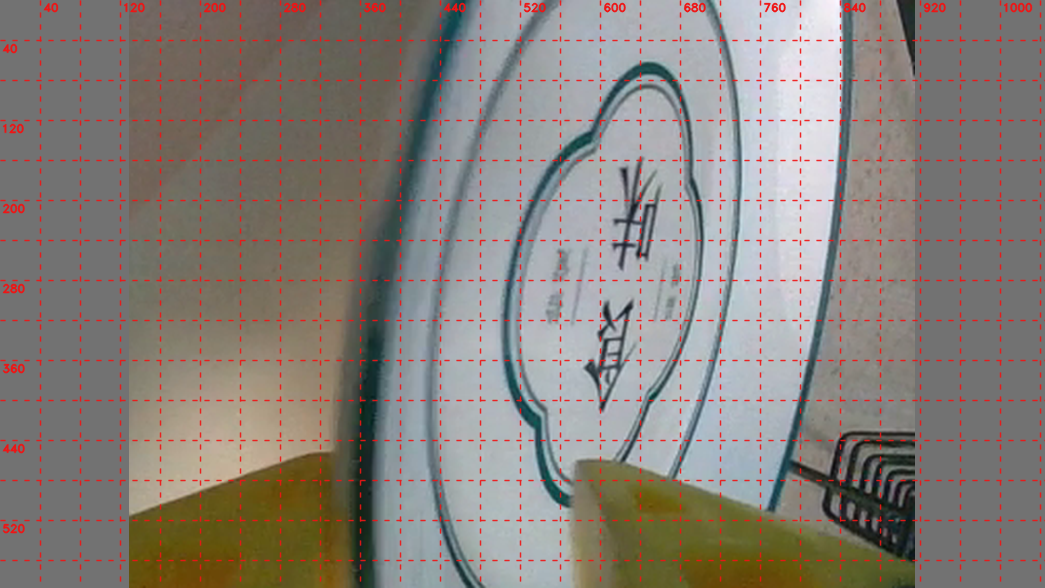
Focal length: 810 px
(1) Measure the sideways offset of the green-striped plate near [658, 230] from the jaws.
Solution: Right 1.9 in
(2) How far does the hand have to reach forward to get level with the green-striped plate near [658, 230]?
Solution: ~4.3 in
